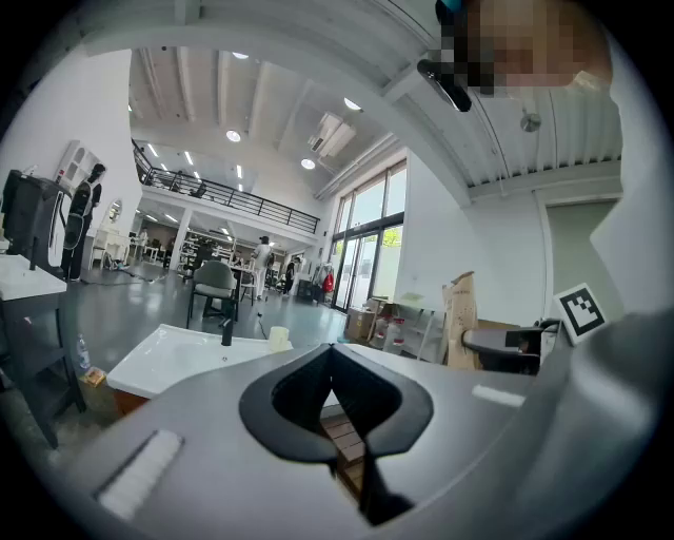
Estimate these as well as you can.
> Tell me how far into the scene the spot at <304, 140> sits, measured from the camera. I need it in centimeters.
About 517.6 cm
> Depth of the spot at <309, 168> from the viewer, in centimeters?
About 563.6 cm
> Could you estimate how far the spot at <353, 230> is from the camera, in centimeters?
About 528.2 cm
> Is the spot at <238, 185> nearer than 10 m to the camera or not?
Yep
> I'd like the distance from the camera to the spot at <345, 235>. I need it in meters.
About 5.592 m
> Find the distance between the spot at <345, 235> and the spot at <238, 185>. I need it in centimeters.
About 550.0 cm
